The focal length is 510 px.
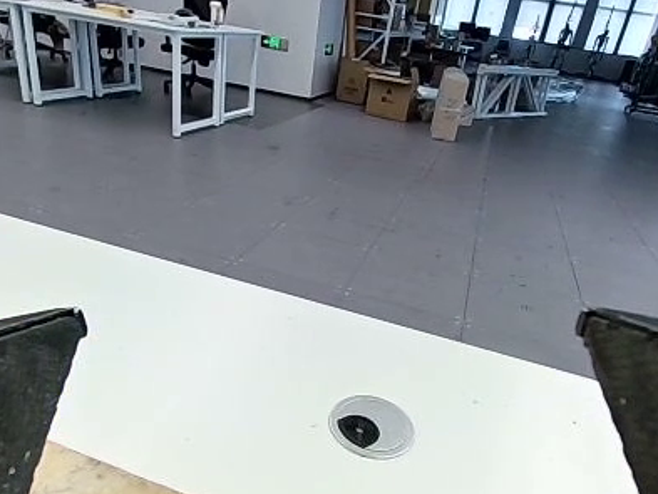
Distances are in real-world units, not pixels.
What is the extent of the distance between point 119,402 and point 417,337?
0.791 feet

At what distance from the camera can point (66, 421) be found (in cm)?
30.4

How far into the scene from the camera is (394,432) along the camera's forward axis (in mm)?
328

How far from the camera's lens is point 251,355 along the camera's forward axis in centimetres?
38.4

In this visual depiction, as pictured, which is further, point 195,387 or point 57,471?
point 195,387

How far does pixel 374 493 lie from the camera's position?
0.283 meters

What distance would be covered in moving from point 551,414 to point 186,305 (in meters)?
0.304

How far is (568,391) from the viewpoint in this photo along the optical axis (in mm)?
391

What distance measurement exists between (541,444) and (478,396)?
55 millimetres

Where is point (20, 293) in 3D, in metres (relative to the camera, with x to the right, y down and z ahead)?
(-0.253, 0.039, 0.420)

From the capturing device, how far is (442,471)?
303mm

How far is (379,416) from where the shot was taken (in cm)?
34.0

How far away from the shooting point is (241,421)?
0.322 m

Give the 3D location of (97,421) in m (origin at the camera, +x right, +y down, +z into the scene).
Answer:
(-0.142, 0.108, 0.307)

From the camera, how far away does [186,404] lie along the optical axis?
33.0 cm

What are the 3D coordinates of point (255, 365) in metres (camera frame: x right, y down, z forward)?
(-0.055, 0.089, 0.374)

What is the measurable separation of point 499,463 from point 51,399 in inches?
11.82

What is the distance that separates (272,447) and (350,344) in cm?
12.8

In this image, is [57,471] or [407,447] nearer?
[57,471]

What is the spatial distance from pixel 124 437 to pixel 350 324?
20.7 cm
